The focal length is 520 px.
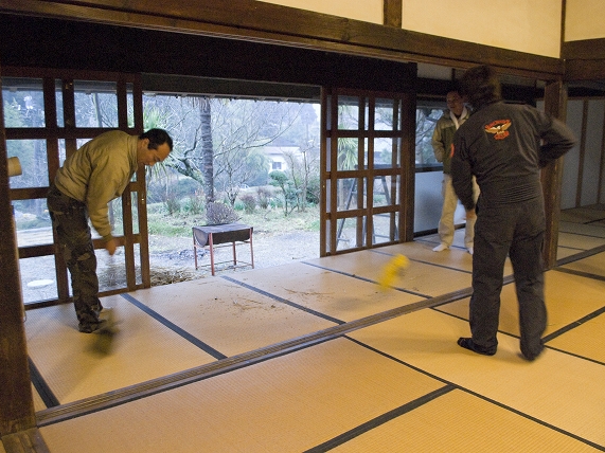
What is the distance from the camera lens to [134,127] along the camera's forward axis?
401 centimetres

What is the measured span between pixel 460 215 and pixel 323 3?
4.34m

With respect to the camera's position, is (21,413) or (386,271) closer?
(21,413)

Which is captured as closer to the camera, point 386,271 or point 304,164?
point 386,271

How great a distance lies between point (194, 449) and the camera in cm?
203

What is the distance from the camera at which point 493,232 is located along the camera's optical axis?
2.70 m

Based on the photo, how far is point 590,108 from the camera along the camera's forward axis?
900 cm

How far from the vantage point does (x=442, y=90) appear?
20.7ft

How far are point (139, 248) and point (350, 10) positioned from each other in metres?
2.44

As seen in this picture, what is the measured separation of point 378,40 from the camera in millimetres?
3265

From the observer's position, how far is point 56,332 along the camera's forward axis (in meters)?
3.26

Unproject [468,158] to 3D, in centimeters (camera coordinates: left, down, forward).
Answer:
(-88, -36, 274)

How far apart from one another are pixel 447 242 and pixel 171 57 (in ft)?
10.9

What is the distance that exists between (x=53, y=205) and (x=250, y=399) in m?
1.73

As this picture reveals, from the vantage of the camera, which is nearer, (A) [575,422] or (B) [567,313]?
(A) [575,422]

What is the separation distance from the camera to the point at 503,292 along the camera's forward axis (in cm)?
407

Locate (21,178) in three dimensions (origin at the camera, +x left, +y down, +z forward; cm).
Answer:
(195, -33, 364)

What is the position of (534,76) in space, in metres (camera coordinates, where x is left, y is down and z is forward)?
(-1.97, -1.27, 4.40)

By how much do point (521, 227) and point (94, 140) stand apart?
2.48m

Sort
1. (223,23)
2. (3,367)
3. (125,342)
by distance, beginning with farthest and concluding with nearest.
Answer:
(125,342) > (223,23) > (3,367)

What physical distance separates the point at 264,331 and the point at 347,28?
6.26 feet

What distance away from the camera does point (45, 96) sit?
3.64 m

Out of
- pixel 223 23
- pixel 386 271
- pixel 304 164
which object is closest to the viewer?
pixel 223 23
